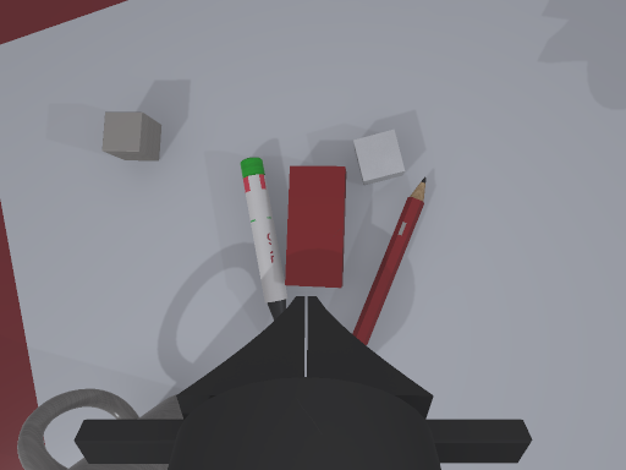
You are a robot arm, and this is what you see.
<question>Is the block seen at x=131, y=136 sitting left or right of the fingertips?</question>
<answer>Compared with the jaws, the block seen at x=131, y=136 is off to the left.</answer>
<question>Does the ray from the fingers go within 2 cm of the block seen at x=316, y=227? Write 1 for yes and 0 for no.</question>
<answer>0</answer>
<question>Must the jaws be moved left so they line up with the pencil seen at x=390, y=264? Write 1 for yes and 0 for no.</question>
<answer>0</answer>
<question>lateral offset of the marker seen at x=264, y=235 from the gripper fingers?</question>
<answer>The TCP must translate sideways to align with the marker seen at x=264, y=235, by 2.7 cm to the left.</answer>
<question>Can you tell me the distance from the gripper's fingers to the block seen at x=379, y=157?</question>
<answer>From the end effector fingertips to the block seen at x=379, y=157 it is 13.0 cm.</answer>
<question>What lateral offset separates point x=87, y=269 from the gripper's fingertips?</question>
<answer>The lateral offset of point x=87, y=269 from the gripper fingertips is 15.4 cm to the left.</answer>
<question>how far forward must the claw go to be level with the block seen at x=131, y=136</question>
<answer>The fingertips would draw even with the block seen at x=131, y=136 after a forward move of 14.0 cm.</answer>
